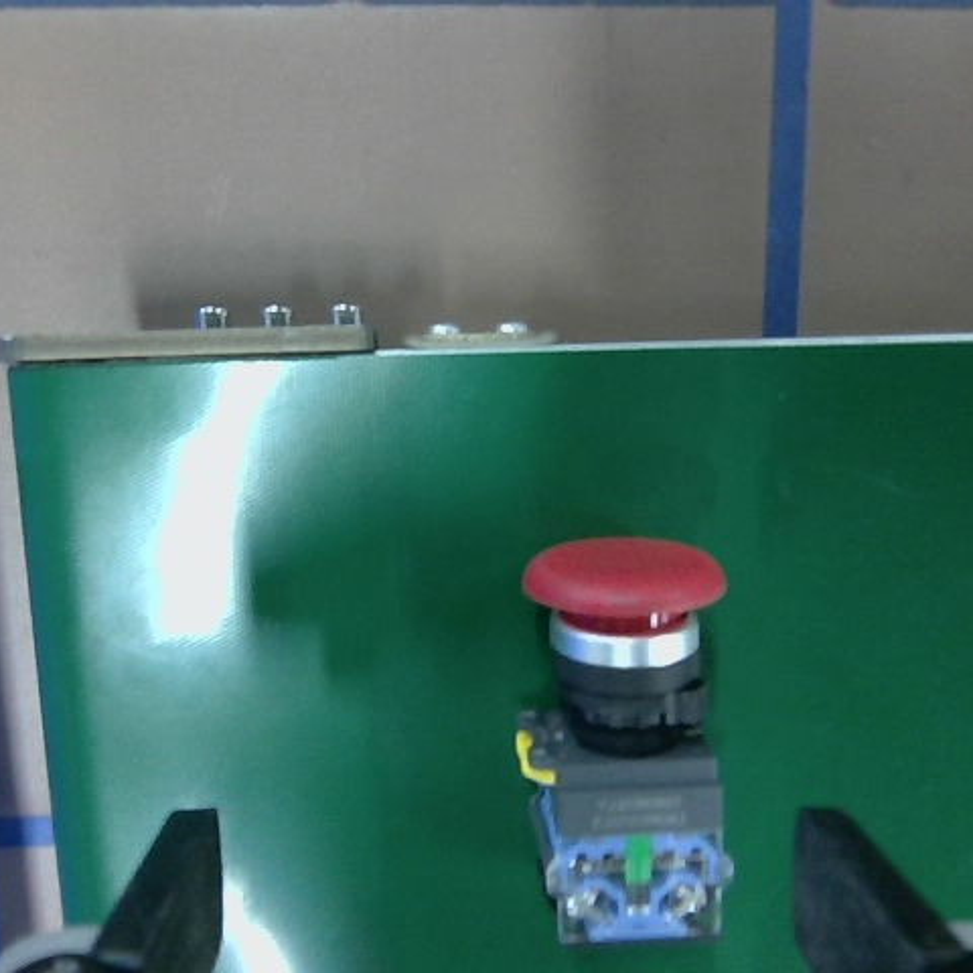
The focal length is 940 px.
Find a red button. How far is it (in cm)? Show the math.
Pixel: (633, 586)
Endpoints: (524, 584), (724, 584)
Apparent span = 724 − 524 = 200 px
True span ≈ 4.2 cm
Distance = focal length × true span ÷ apparent span = 940 × 4.2 ÷ 200 = 19.7 cm
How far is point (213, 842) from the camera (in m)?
0.14
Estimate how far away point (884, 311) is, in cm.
26.8
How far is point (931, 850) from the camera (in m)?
0.22
